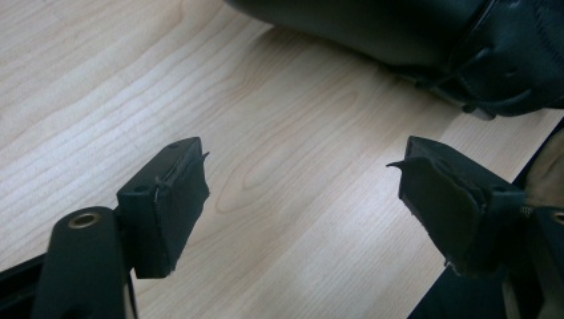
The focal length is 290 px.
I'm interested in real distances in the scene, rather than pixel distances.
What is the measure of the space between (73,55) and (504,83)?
0.26 meters

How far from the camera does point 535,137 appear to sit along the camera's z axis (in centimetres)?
22.8

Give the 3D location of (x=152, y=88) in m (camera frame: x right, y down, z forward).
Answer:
(-0.085, -0.047, 0.189)

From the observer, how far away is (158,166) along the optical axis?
0.279ft

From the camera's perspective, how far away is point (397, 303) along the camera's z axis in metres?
0.18

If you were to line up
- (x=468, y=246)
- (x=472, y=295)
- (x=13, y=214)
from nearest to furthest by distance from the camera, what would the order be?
1. (x=468, y=246)
2. (x=13, y=214)
3. (x=472, y=295)

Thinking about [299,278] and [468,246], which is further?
[299,278]

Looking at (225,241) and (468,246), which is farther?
(225,241)

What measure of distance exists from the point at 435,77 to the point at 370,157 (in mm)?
64

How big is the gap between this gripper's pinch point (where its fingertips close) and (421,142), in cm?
4.0

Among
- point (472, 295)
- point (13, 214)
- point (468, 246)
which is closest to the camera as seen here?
point (468, 246)

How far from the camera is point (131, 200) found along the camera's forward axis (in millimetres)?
70

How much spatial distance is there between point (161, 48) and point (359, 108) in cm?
14.4

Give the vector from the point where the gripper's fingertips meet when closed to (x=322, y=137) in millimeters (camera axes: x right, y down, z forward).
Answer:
(18, -17, 88)

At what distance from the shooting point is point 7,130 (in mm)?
171

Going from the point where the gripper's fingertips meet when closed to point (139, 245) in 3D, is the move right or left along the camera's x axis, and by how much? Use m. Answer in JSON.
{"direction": "left", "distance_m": 0.047}

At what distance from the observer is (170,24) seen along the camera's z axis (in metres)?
0.20

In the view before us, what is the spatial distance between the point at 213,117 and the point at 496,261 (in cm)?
16.4

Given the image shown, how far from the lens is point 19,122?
173 millimetres

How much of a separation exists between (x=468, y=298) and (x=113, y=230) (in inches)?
8.66

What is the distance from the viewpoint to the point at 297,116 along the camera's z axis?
20.0 cm

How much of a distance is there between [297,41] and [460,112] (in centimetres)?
13.7

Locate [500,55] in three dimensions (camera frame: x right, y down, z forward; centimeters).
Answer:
(10.9, -5.2, 14.3)

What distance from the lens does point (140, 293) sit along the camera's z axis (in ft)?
0.54

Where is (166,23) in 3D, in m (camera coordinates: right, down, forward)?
(-0.080, -0.095, 0.200)

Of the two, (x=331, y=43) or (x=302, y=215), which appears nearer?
(x=302, y=215)

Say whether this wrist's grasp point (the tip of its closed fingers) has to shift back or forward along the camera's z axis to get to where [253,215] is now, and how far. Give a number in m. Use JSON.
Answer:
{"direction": "forward", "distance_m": 0.071}
